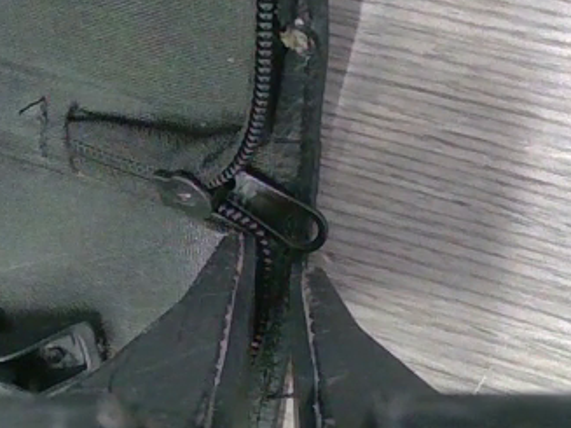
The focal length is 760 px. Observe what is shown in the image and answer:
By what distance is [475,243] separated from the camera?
0.462 feet

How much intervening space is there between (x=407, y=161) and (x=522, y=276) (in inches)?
1.19

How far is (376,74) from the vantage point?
13.7 cm

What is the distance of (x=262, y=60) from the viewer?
0.429 ft

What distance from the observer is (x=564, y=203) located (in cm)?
13.3

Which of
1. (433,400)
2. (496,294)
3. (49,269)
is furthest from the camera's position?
(49,269)

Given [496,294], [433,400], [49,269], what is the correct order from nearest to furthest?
[433,400] < [496,294] < [49,269]

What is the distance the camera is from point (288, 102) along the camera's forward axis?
134mm

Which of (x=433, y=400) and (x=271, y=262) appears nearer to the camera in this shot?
(x=433, y=400)

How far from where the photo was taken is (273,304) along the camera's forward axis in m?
0.144

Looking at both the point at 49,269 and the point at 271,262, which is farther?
the point at 49,269

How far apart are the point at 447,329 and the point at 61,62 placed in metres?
0.092

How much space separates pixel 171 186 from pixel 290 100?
30 mm

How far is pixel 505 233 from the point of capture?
0.454ft

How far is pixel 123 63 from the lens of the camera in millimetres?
142

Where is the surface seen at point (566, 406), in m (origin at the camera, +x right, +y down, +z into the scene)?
(0.013, 0.009, 0.035)

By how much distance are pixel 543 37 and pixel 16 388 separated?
13.2cm

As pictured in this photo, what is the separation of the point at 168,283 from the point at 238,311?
0.047 meters

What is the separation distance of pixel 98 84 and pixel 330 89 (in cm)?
4.5

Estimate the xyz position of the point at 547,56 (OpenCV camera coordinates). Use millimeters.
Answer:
(45, -27, 127)

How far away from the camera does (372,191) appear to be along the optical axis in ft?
0.473

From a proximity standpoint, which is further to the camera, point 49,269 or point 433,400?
point 49,269

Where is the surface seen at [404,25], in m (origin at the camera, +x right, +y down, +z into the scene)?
(0.021, -0.033, 0.133)
